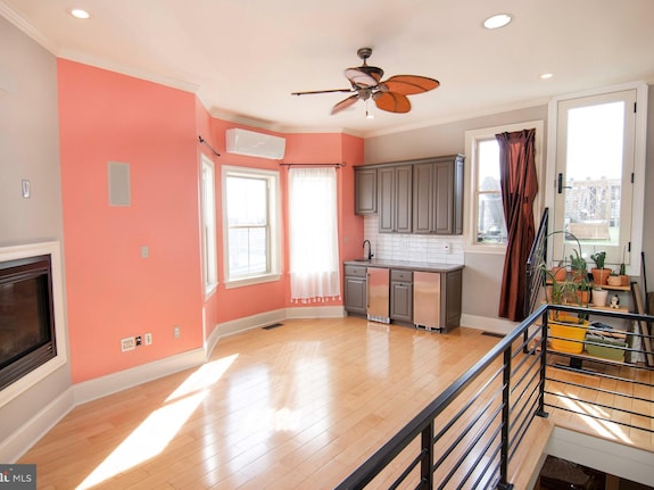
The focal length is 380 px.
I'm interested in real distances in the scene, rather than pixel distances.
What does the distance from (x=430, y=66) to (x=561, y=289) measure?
261 cm

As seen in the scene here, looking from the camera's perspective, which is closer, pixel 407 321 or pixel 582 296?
pixel 582 296

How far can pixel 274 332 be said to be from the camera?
206 inches

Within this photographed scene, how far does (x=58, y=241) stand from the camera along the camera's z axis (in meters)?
3.02

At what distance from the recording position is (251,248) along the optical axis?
18.1 feet

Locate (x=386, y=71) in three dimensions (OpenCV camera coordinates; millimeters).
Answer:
(568, -1674, 3653)

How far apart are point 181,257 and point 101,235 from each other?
0.79 m

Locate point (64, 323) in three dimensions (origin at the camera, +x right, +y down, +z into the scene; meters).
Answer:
(-2.17, 0.65, 3.09)

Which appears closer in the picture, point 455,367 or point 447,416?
point 447,416

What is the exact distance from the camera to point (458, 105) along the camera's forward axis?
479 cm

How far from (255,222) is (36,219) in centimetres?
299

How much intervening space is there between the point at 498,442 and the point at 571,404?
1007 millimetres

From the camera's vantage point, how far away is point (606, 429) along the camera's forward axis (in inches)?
111

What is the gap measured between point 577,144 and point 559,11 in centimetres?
227

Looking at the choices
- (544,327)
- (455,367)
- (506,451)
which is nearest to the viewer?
(506,451)

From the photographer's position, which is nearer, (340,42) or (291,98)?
(340,42)

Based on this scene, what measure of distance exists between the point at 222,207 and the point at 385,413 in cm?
326

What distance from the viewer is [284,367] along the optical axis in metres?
3.99

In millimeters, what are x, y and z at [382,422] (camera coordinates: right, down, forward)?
(429, 1368, 2925)

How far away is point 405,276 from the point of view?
5.32 meters

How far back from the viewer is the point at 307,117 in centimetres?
524

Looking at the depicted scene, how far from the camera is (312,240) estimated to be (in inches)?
230

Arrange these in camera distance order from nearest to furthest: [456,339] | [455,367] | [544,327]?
[544,327] < [455,367] < [456,339]
